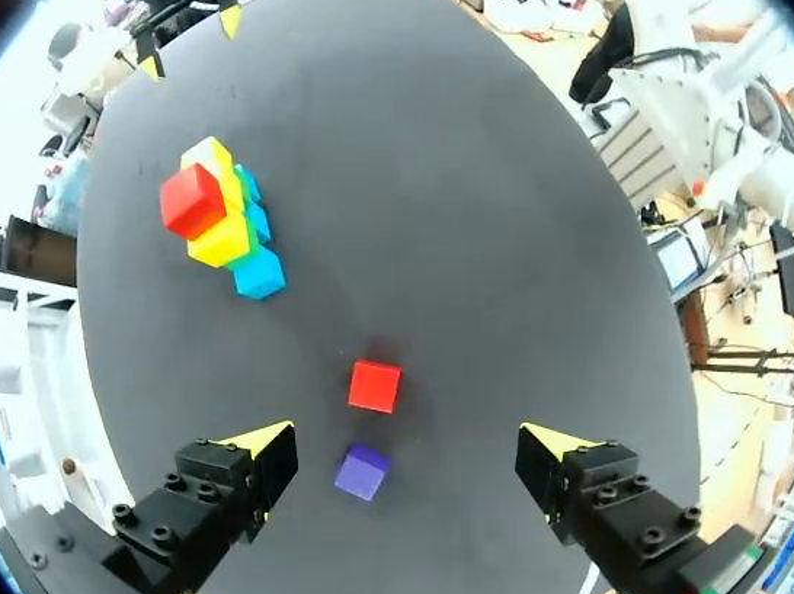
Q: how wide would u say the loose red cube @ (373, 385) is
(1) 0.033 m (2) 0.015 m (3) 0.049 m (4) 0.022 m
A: 1
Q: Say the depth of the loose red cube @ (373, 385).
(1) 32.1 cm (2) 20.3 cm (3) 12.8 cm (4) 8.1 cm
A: 2
